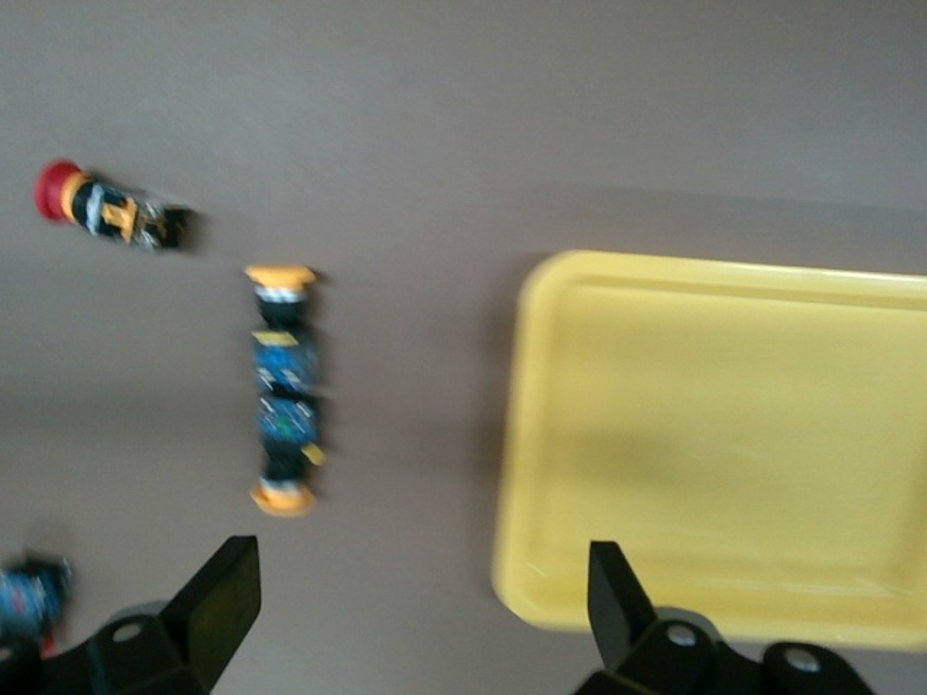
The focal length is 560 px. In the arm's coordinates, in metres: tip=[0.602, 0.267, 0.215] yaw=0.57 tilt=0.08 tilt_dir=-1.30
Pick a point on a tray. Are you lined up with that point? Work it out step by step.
Tray: pixel (719, 419)
Spot straight below the gripper: (455, 375)
Error right in the image ≈ 0.180 m
Error up in the image ≈ -0.032 m
Image right, in the arm's axes = (cos(yaw), sin(yaw)) = (cos(0.57), sin(0.57)) = (0.842, 0.540)
Image up, in the arm's axes = (-sin(yaw), cos(yaw)) = (-0.540, 0.842)
Move = error right * image right + error up * image up = 0.180 * (0.842, 0.540) + (-0.032) * (-0.540, 0.842) = (0.169, 0.070) m
Target = tip + move = (0.602, 0.267) + (0.169, 0.070) = (0.771, 0.337) m
Distance to move = sqrt(0.169^2 + 0.070^2) = 0.183 m
Lined up (within 0.02 m)? 0.183 >= 0.02, so no
